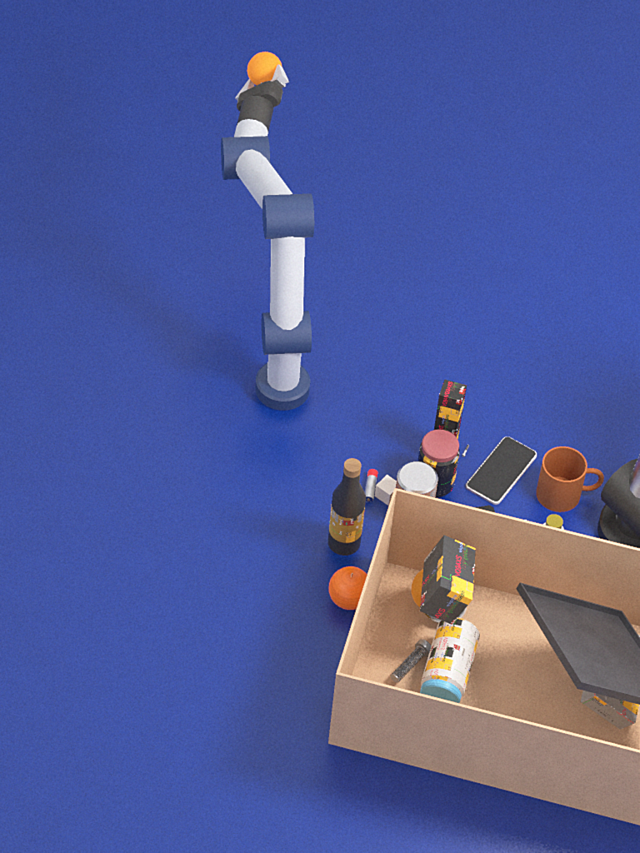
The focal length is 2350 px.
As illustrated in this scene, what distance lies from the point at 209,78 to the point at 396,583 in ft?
4.436

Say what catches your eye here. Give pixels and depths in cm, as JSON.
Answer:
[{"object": "battery", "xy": [371, 485], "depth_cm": 433.9}, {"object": "tray", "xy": [588, 642], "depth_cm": 395.0}]

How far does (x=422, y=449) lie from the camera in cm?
427.6

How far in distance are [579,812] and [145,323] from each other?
4.304 feet

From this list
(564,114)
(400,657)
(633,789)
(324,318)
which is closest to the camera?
(633,789)

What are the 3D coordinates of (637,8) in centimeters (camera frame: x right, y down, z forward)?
(71.0, -93.3, 523.7)

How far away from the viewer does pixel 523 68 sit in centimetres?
509.3

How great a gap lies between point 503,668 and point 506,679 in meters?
0.023

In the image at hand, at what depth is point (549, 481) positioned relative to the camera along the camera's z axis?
14.087 feet

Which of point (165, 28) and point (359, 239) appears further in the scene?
point (165, 28)

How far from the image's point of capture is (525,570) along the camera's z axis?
4.158 m

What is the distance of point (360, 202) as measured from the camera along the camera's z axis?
4816 millimetres

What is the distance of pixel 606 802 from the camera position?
12.862 ft

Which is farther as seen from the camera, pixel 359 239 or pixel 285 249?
pixel 359 239

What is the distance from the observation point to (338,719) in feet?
12.938

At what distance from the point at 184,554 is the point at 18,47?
1.382 m

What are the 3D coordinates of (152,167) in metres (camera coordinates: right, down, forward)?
(-0.347, -0.536, 4.845)

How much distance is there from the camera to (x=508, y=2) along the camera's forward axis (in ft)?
17.141
